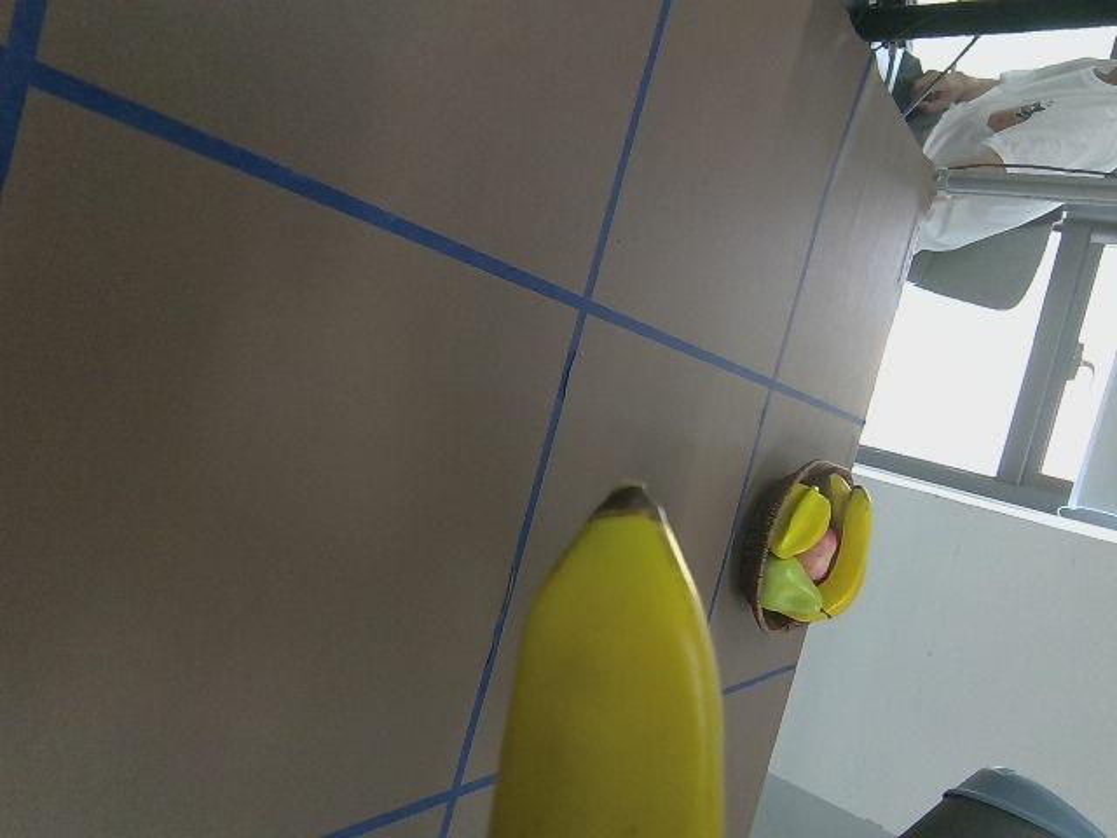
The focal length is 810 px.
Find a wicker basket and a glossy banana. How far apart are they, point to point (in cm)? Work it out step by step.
Wicker basket: pixel (765, 507), depth: about 101.9 cm
Glossy banana: pixel (630, 769), depth: about 12.1 cm
Difference across the image: about 25.5 cm
Depth difference = 101.9 - 12.1 = 89.8 cm
Total distance = sqrt(difference across the image^2 + depth difference^2) = sqrt(25.5^2 + 89.8^2) = 93.4 cm
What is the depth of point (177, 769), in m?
0.435
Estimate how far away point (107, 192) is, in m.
0.341
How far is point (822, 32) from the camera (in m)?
0.833
